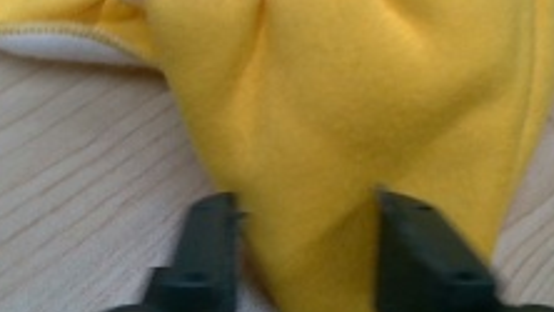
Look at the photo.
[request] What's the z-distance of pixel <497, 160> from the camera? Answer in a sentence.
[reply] The camera sees pixel <497, 160> at a depth of 9.9 centimeters.
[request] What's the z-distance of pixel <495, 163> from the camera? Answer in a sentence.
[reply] The camera sees pixel <495, 163> at a depth of 9.9 centimeters.
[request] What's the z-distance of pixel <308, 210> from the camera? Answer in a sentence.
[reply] The camera sees pixel <308, 210> at a depth of 9.2 centimeters.
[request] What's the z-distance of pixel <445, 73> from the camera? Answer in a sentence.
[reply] The camera sees pixel <445, 73> at a depth of 9.3 centimeters.
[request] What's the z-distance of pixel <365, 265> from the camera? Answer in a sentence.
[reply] The camera sees pixel <365, 265> at a depth of 9.3 centimeters.
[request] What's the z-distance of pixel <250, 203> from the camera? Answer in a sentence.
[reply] The camera sees pixel <250, 203> at a depth of 9.4 centimeters.
